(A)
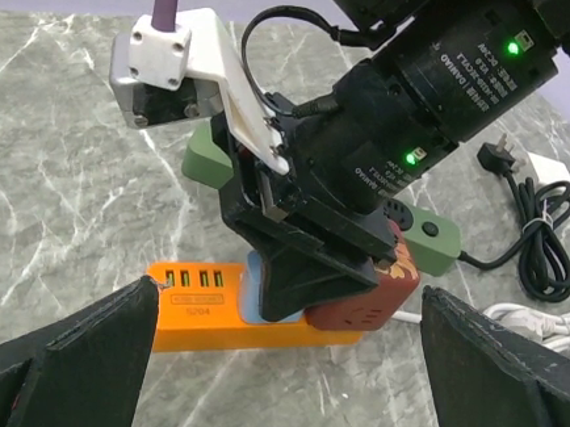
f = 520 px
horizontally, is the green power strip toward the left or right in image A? Right
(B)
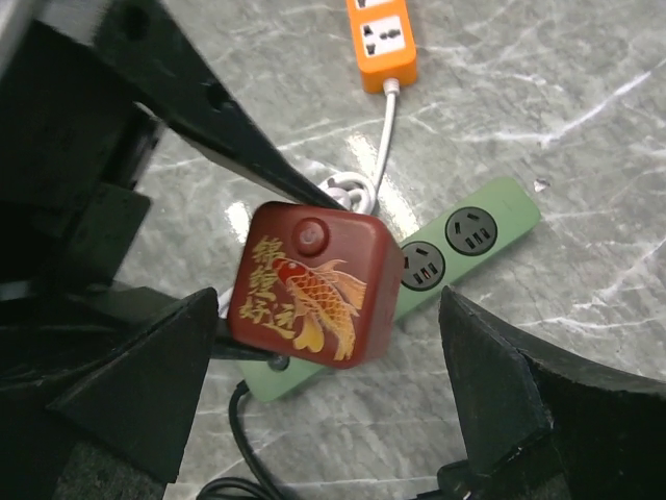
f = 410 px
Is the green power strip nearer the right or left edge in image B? Right
